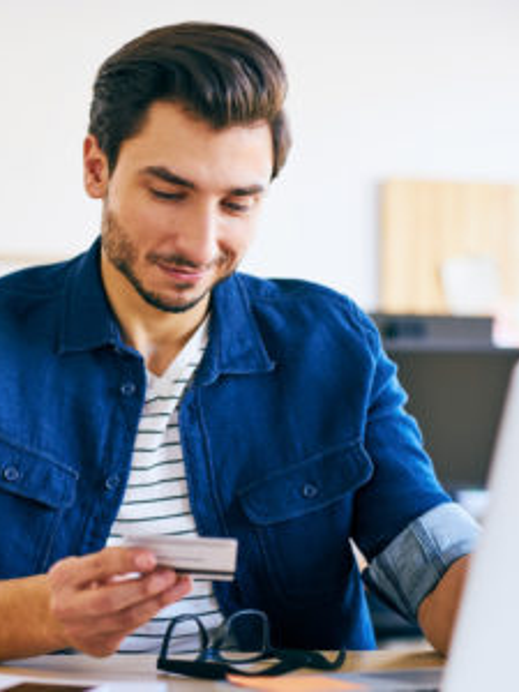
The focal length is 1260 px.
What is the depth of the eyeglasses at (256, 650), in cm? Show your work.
Edges: (156, 668), (346, 652)
Actual size ≈ 17.8 cm
Apparent size = √((346 − 156)² + (668 − 652)²) = 191 px
Distance from the camera = focal length × actual size ÷ apparent size = 1260 × 17.8 ÷ 191 = 117.4 cm
